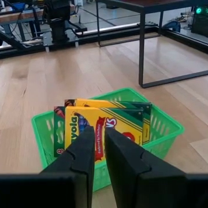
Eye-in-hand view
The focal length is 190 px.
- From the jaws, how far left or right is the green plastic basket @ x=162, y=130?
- right by 8.4 cm
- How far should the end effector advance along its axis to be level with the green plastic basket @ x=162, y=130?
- 10.4 cm
